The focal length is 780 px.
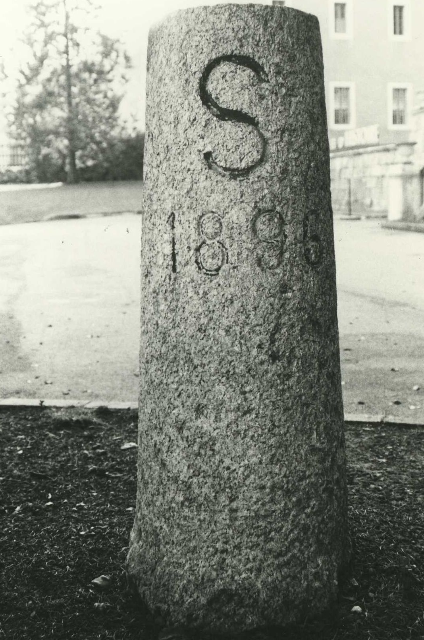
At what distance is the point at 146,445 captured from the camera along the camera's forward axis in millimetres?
2367

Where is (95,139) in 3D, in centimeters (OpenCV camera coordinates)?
(-83, -129, 554)

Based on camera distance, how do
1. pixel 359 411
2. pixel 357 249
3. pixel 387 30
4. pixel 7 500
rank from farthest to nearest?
pixel 357 249
pixel 387 30
pixel 359 411
pixel 7 500

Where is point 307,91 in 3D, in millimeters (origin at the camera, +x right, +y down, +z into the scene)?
(272, -651, 2192)

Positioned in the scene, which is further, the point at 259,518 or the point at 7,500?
the point at 7,500

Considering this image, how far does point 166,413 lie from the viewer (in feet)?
7.43

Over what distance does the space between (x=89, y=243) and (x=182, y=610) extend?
4811mm

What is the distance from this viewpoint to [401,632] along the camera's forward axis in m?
2.28

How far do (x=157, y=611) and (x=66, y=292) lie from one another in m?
4.64

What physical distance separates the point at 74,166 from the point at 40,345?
5.06 ft

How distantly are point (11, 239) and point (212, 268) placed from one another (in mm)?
4566

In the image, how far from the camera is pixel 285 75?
7.03ft

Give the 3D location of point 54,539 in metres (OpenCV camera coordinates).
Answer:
(-0.58, 0.81, 2.88)

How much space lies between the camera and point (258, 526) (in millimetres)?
2218

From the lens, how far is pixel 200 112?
213 centimetres

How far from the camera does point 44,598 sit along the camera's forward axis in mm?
2482

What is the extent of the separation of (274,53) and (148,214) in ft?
1.92

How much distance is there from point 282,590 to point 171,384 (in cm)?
68

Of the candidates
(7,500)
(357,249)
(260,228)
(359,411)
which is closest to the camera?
(260,228)

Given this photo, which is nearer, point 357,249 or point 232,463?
point 232,463

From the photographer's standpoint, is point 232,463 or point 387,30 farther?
point 387,30

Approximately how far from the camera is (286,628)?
227 cm

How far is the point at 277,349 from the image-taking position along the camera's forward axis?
2166 millimetres
